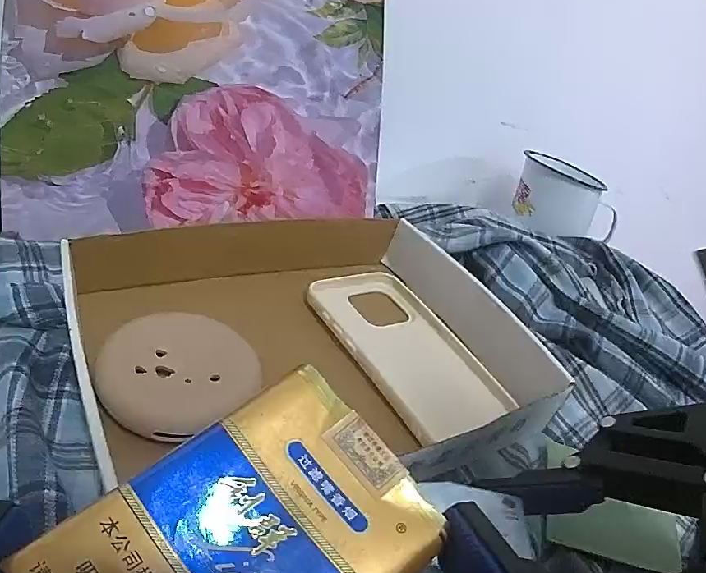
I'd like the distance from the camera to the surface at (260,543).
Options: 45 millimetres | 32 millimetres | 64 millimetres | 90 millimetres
90 millimetres

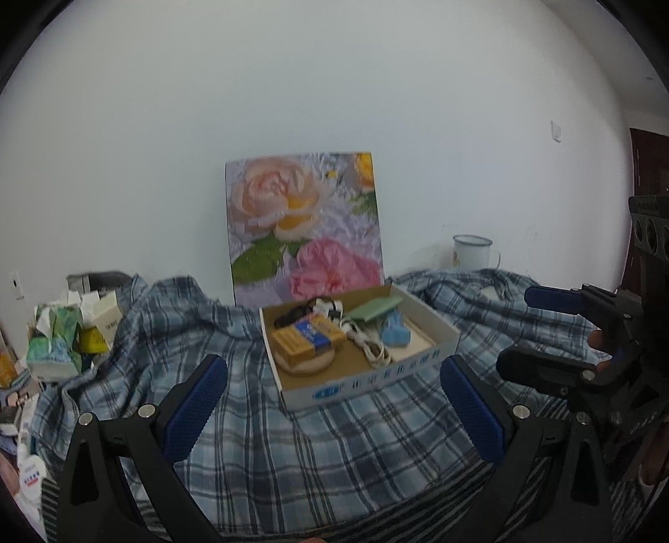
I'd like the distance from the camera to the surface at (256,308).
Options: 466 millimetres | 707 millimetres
466 millimetres

